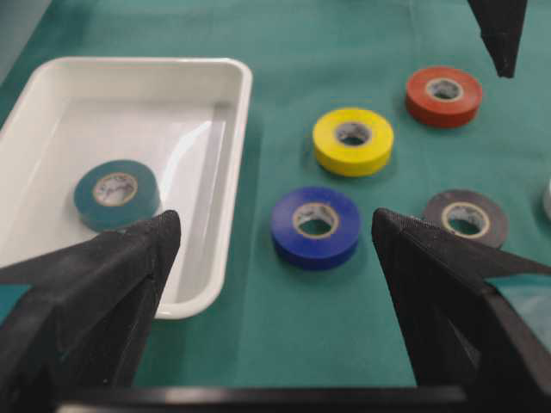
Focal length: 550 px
### Compute the norm of the vector from the surface at [44, 335] to the surface at [151, 38]. A rough figure will do.
24 inches.

### Along the viewing direction, how far away is the surface at [13, 381]? A rough figure will do.
3 inches.

### Estimate the distance from the camera to the surface at [523, 222]. A rough figure will do.
18 inches.

### Checking: how far is the surface at [44, 335] from my camera right now? A rough figure will do.
3 inches.

### How far into the scene is the surface at [89, 178], counting from the camera? A rough figure will do.
19 inches.

### Which sits in front relative to the camera, the surface at [294, 200] or the surface at [425, 291]?
The surface at [425, 291].

### What's the camera's distance to the surface at [151, 38]? A rough figure will do.
26 inches.

### Distance, the surface at [13, 381] to the surface at [425, 291]? A rough figure will do.
3 inches.

